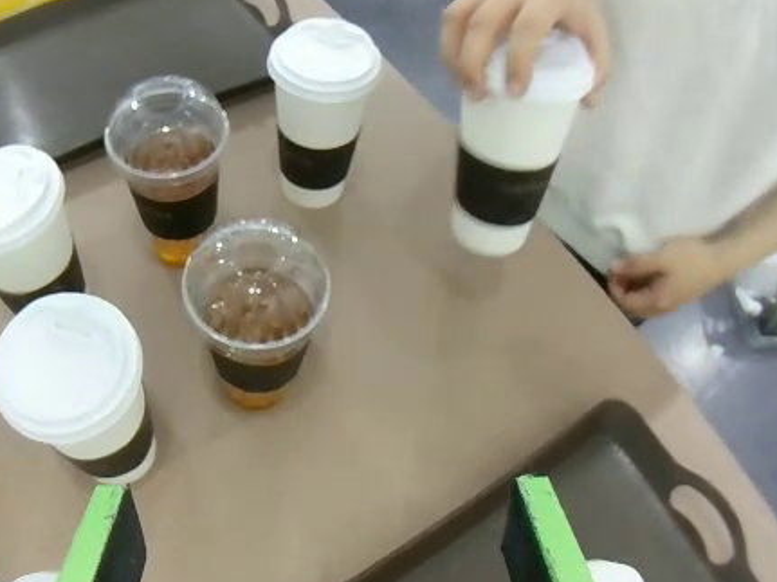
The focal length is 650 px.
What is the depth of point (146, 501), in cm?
46.7
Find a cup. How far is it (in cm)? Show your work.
Pixel: (256, 287)
Opposite edges: (204, 338), (328, 276)
Span in the image = sqrt((328 - 204)^2 + (338 - 276)^2) = 139 px
Physical span ≈ 8.4 cm
Distance from the camera = focal length * physical span / span in the image = 650 * 8.4 / 139 = 39.3 cm
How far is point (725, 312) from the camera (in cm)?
177.6
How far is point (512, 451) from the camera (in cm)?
51.5
